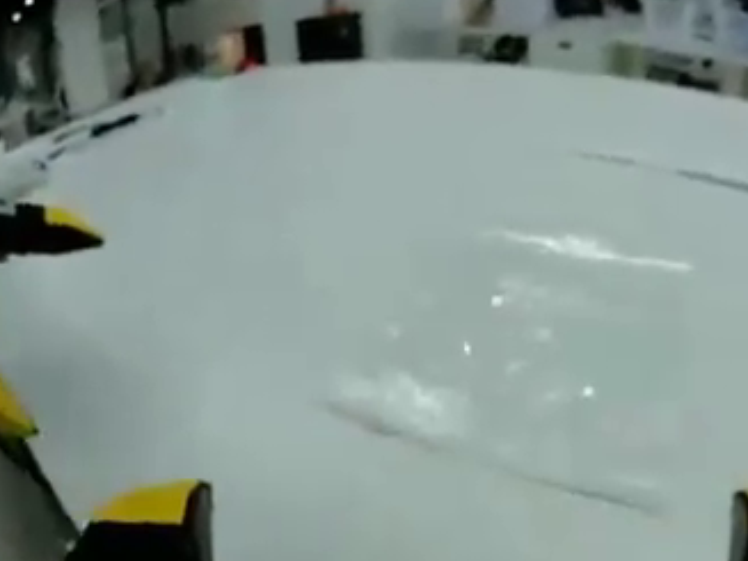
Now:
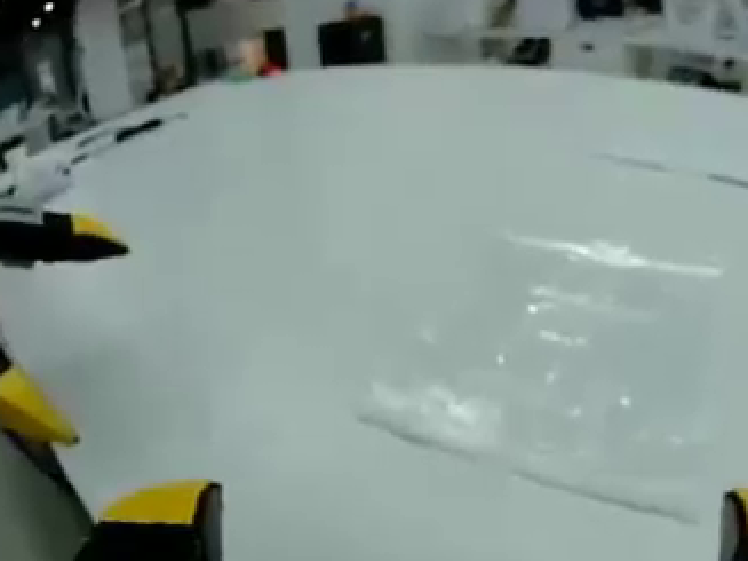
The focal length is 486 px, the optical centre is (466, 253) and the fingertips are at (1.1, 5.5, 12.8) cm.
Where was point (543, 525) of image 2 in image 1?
[512, 516]
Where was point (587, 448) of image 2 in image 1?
[556, 439]
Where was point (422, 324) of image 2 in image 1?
[391, 316]
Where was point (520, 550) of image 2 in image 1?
[489, 541]
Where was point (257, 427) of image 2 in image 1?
[229, 419]
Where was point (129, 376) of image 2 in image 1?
[101, 369]
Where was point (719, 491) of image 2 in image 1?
[728, 490]
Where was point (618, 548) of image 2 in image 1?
[590, 539]
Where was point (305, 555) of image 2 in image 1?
[279, 547]
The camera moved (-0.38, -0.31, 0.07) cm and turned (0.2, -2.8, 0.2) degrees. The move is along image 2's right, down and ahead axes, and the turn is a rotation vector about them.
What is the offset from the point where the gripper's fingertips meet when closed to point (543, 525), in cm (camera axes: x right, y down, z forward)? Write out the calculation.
Match in image 1: (512, 516)
Lens distortion: too large to triangulate
Depth by eye ≈ 17.7 cm
Right of the camera ≈ 3.2 cm
Down from the camera ≈ 11.3 cm
Offset = (right, down, depth) - fingertips = (3.2, 11.3, 17.7) - (1.1, 5.5, 12.8) = (2.1, 5.8, 4.9) cm
Is that point where the fingertips would close? no
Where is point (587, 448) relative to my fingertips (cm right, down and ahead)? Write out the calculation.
Match in image 1: (556, 439)
Lens distortion: too large to triangulate
Depth by eye ≈ 21.0 cm
Right of the camera ≈ 5.7 cm
Down from the camera ≈ 9.1 cm
Offset = (right, down, depth) - fingertips = (5.7, 9.1, 21.0) - (1.1, 5.5, 12.8) = (4.6, 3.6, 8.2) cm
Is that point where the fingertips would close? no
